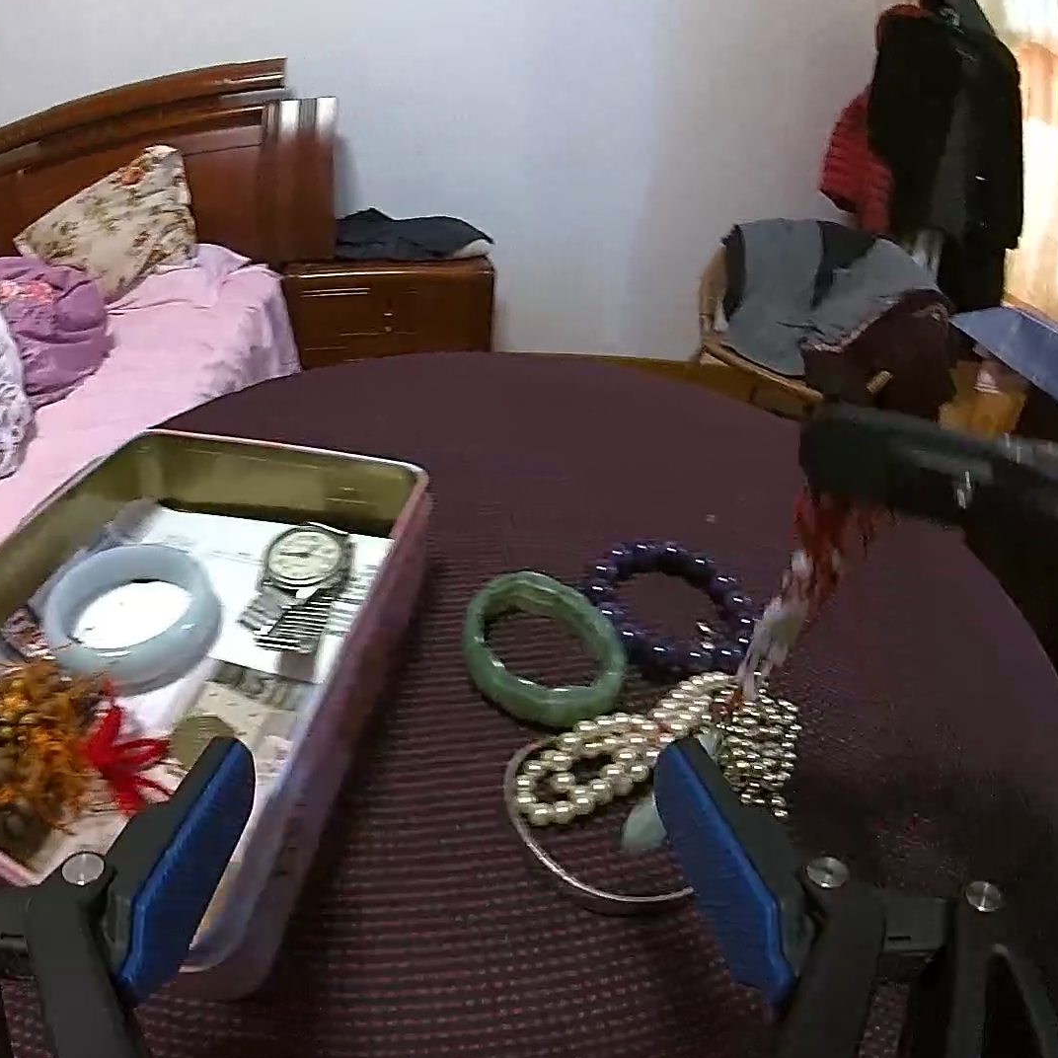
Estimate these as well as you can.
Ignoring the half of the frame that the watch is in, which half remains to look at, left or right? Right
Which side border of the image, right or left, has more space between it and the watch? Right
